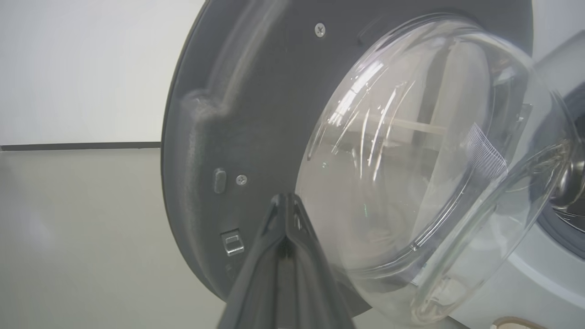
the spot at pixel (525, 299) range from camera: 41 centimeters
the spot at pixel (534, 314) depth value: 41 centimeters
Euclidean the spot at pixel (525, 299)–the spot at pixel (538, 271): 7 centimeters
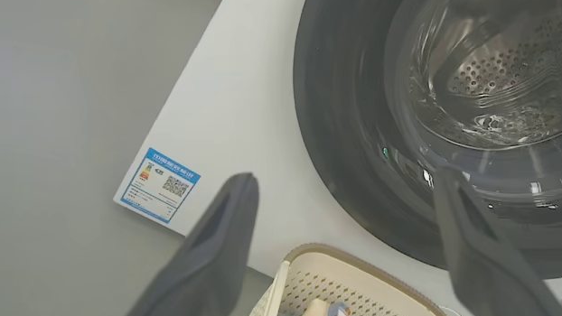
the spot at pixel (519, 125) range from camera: 49 centimeters
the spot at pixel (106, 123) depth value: 73 centimeters
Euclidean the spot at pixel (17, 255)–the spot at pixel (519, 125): 59 centimeters
